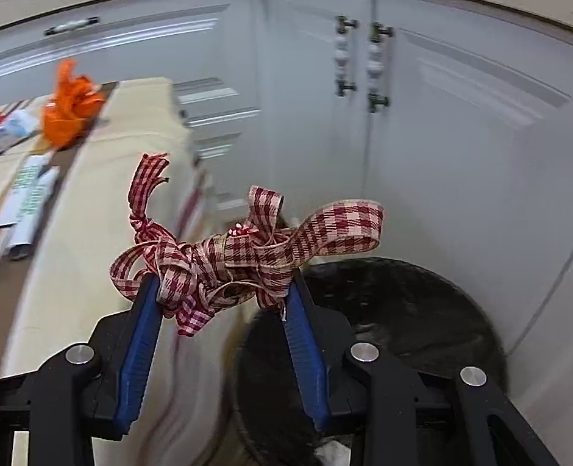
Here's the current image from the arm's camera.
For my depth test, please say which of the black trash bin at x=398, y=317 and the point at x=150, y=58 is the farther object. the point at x=150, y=58
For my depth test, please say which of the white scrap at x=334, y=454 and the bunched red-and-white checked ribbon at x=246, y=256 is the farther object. the white scrap
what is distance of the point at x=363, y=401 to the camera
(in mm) 74 mm
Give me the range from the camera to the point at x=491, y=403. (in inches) 2.7 in
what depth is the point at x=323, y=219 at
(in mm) 101 mm
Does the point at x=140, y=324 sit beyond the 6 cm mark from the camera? yes
